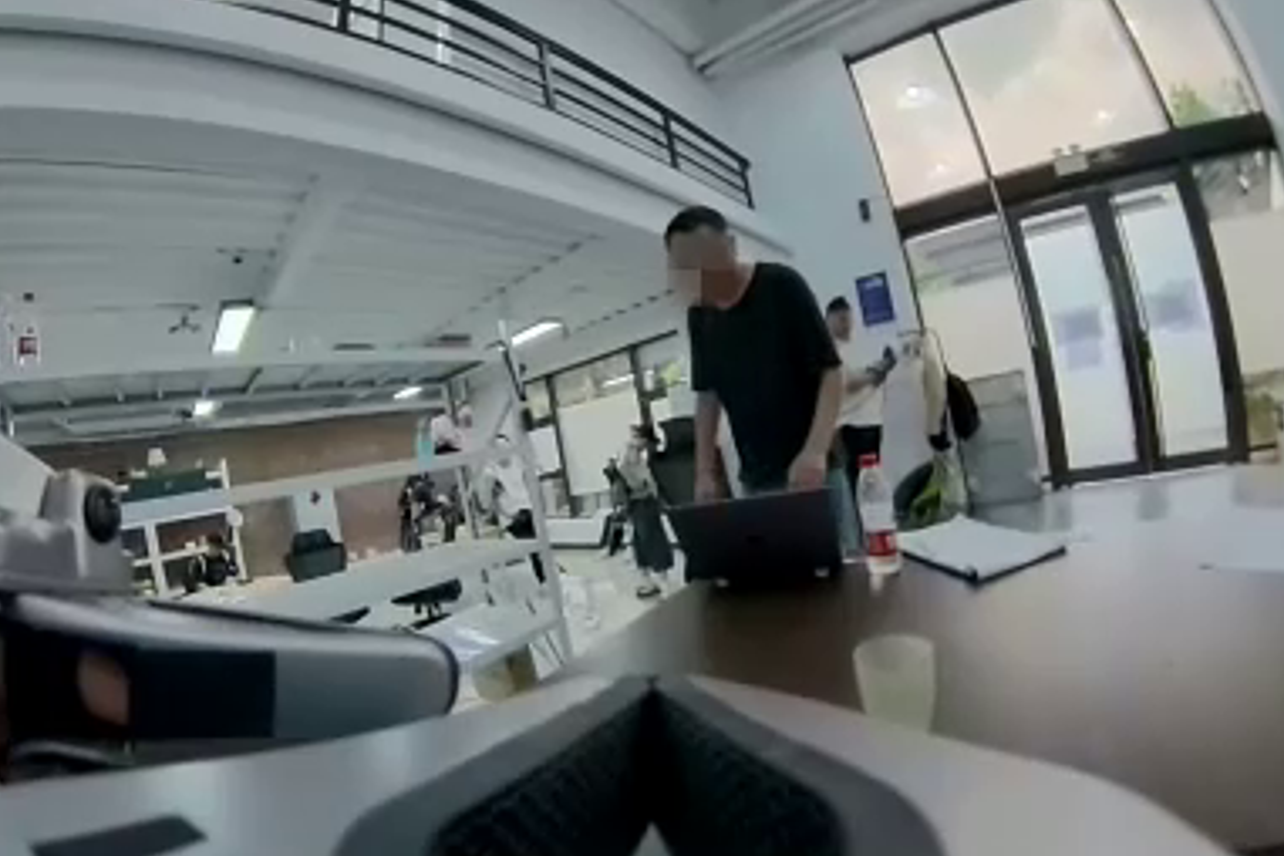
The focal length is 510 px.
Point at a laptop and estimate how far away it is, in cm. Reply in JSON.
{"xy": [776, 537], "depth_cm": 88.0}
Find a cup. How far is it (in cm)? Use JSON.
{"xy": [898, 668], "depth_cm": 40.6}
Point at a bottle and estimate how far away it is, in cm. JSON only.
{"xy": [874, 500], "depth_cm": 87.6}
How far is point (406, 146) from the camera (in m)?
1.77
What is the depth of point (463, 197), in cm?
214.2
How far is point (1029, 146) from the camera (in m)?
3.21
